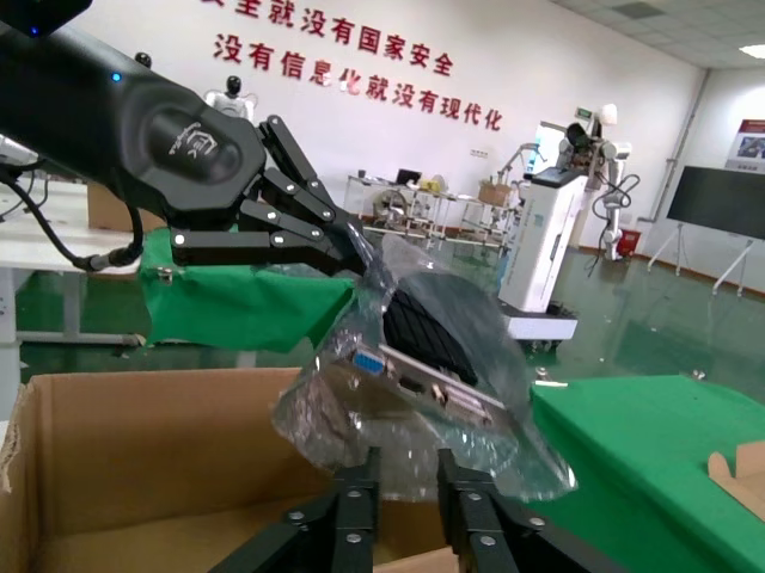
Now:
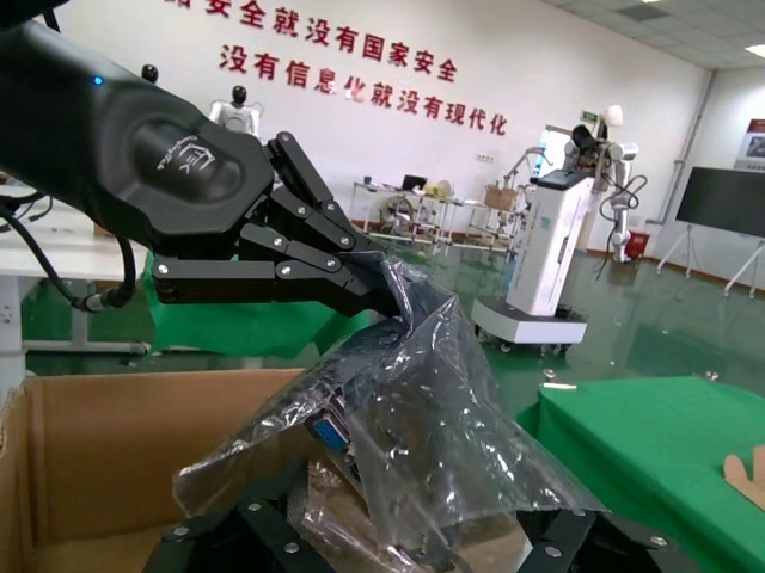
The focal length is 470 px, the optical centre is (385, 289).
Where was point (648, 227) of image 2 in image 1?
[639, 225]
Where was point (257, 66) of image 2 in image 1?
[252, 56]
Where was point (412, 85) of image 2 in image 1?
[408, 78]
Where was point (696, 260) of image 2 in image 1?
[686, 259]
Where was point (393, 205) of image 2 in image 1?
[387, 199]
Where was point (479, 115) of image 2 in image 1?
[475, 110]
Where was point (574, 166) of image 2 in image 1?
[568, 164]
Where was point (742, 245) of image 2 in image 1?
[732, 244]
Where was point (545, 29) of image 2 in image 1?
[542, 25]
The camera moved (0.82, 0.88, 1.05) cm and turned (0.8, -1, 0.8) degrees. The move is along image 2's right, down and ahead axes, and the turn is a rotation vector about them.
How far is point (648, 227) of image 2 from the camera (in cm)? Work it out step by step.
In image 1: (639, 225)
Lens distortion: small
With the camera's turn undone = (639, 225) rotated by (-0.8, 1, -0.8) degrees = (648, 227)
Shift in x = 648 - 648 = 0 px, too small to triangulate
Depth by eye ≈ 669.8 cm
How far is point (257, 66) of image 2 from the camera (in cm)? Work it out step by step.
In image 1: (252, 56)
Lens distortion: small
With the camera's turn undone = (252, 56) rotated by (-0.8, 1, -0.8) degrees = (259, 67)
Shift in x = 259 - 257 = 2 px, too small to triangulate
Depth by eye ≈ 471.2 cm
